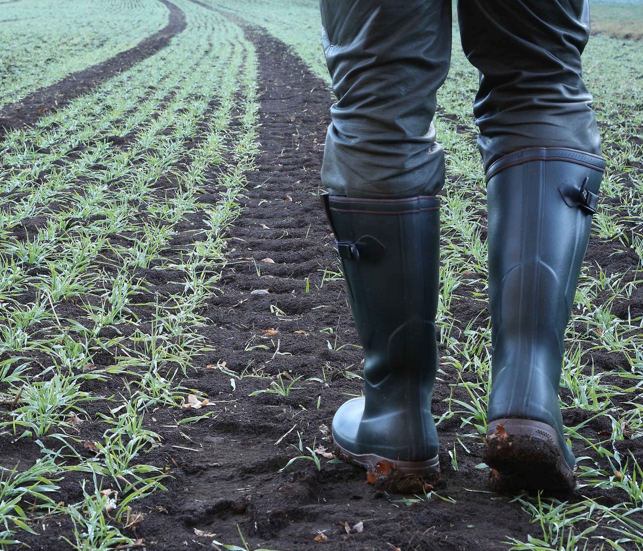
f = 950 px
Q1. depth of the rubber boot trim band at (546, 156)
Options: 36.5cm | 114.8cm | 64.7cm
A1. 114.8cm

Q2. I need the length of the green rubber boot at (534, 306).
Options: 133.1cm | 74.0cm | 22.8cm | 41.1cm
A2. 41.1cm

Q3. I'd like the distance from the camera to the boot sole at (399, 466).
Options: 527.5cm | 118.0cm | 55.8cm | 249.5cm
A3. 118.0cm

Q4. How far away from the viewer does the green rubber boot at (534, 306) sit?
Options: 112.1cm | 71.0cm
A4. 112.1cm

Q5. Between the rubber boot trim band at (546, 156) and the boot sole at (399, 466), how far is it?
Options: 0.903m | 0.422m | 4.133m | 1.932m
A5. 0.422m

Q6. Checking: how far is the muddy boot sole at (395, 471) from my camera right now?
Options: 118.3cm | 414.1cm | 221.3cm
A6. 118.3cm

